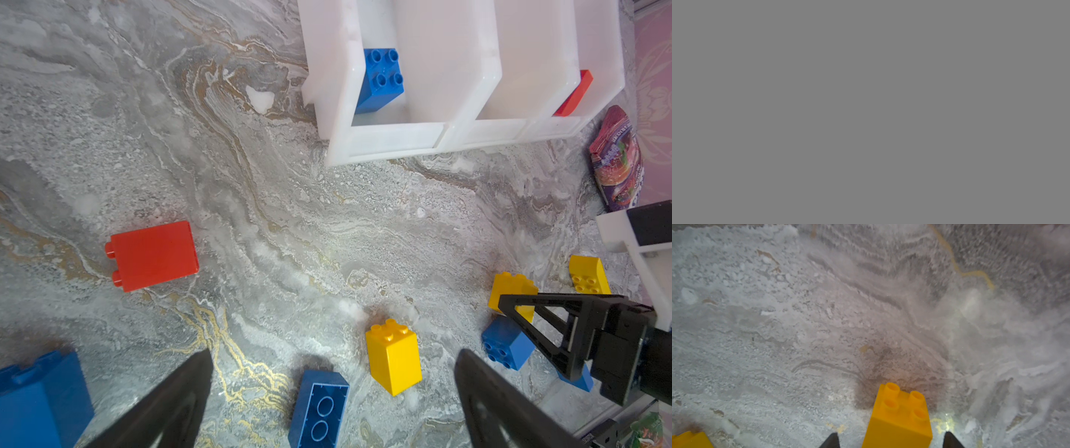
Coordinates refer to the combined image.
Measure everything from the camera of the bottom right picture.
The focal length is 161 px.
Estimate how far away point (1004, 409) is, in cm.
10.5
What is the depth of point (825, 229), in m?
0.087
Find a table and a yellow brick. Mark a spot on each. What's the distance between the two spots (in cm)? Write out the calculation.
Table: at (783, 334), depth ≈ 10.5 cm
Yellow brick: at (897, 441), depth ≈ 8.0 cm
Gap in the image plane ≈ 9.0 cm
Depth gap = 10.5 - 8.0 = 2.5 cm
Straight-line distance = sqrt(gap in the image plane^2 + depth gap^2) = sqrt(9.0^2 + 2.5^2) = 9.3 cm
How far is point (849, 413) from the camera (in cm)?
11.6
